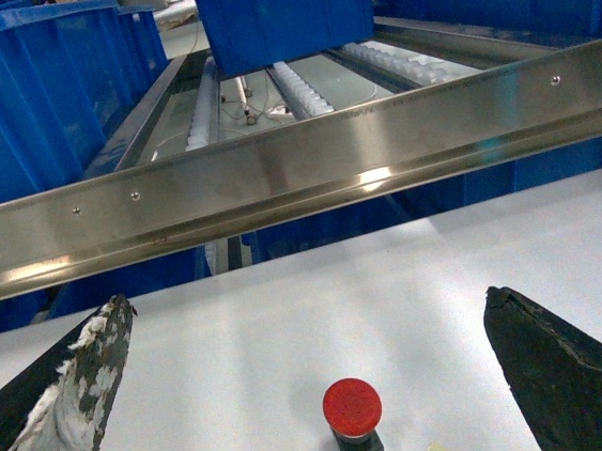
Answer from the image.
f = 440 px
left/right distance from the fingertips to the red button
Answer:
Right: 43 mm.
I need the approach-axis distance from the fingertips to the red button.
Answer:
97 mm.
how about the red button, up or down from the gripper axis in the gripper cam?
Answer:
Down.
